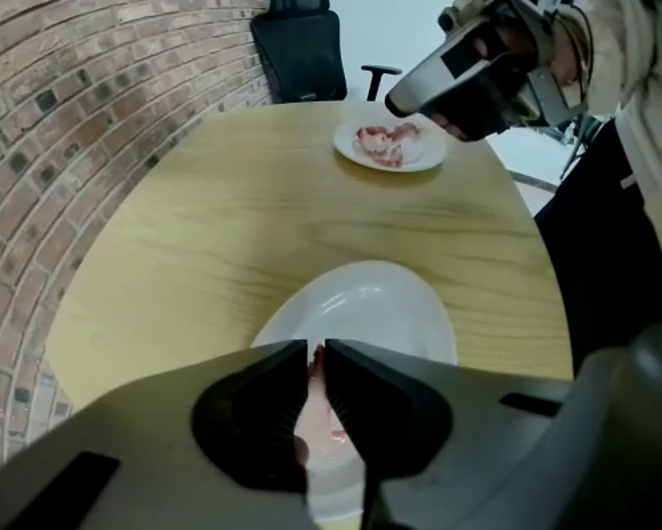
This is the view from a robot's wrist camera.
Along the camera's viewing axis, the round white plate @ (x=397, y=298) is one hundred forty millimetres out.
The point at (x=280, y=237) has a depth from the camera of one hundred eighty-three millimetres.
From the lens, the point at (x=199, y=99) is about four hundred sixty-four millimetres away.
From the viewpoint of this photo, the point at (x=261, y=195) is two hundred thirteen millimetres away.
